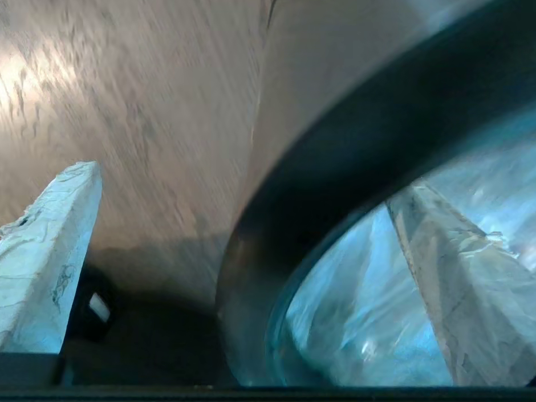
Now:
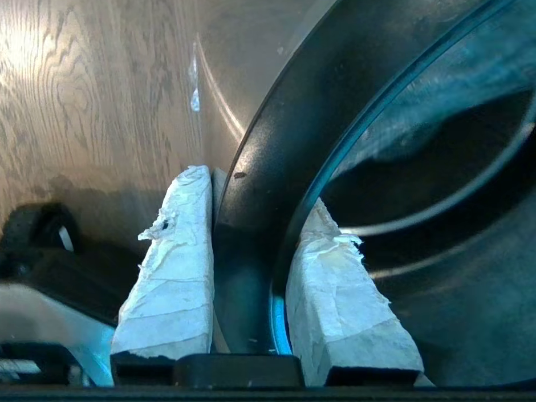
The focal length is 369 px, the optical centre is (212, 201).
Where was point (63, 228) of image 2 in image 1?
[94, 295]
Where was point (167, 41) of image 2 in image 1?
[134, 84]
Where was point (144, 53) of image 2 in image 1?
[114, 103]
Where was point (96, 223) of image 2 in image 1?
[128, 278]
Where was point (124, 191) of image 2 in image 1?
[144, 245]
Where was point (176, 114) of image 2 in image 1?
[170, 159]
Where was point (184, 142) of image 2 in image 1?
[189, 186]
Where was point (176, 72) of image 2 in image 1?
[155, 115]
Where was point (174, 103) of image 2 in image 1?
[165, 148]
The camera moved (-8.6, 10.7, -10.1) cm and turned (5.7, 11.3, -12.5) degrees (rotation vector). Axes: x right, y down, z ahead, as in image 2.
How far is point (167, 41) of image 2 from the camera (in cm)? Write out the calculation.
Same point in image 1: (134, 84)
Lens distortion: small
Without the rotation = (134, 84) rotated by (-5.7, -11.3, 12.5) degrees = (82, 95)
Disparity in x = 82 - 167 = -85 px
Pixels from centre = 82 - 212 = -130 px
Depth = (focal length × move right - pixels from centre × move ahead) / disparity = (369 × (-8.6) - (-130) × (-10.1)) / (-85) = (-3173.4 - 1313) / (-85) = -4486.4 / (-85) = 52.8 cm
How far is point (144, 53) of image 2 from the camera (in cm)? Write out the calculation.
Same point in image 1: (114, 103)
Lens distortion: small
Without the rotation = (114, 103) rotated by (-5.7, -11.3, 12.5) degrees = (56, 108)
Disparity in x = 56 - 144 = -88 px
Pixels from centre = 56 - 212 = -156 px
Depth = (focal length × move right - pixels from centre × move ahead) / disparity = (369 × (-8.6) - (-156) × (-10.1)) / (-88) = (-3173.4 - 1575.6) / (-88) = -4749 / (-88) = 54.0 cm
